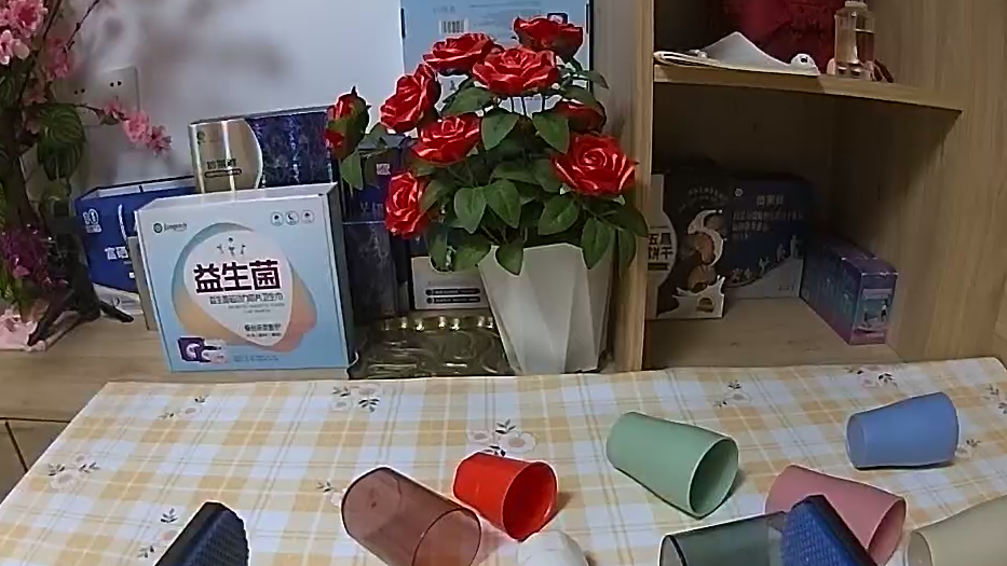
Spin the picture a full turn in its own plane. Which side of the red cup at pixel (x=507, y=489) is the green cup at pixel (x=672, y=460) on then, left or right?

Right

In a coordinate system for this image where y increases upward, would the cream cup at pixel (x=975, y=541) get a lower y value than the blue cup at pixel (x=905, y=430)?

Yes

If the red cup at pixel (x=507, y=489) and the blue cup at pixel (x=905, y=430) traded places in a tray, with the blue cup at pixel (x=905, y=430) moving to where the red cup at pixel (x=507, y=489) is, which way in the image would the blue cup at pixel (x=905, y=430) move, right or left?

Left

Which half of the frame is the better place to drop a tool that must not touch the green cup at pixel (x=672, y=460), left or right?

Left

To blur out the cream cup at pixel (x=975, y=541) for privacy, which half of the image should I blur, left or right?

Right

